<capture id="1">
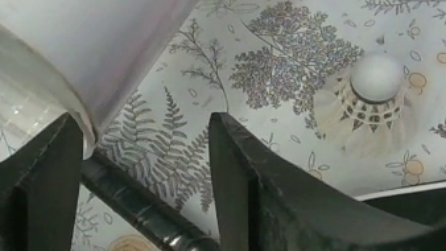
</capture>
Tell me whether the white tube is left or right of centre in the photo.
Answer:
Left.
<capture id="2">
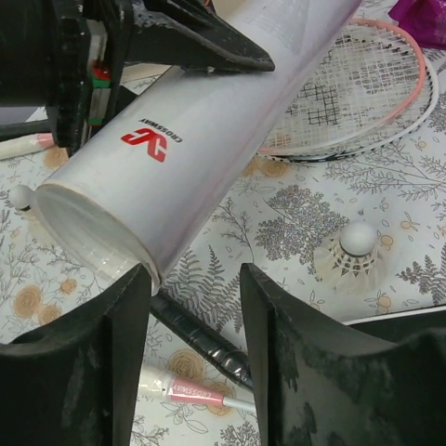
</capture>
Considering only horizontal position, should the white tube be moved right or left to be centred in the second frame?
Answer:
Right.
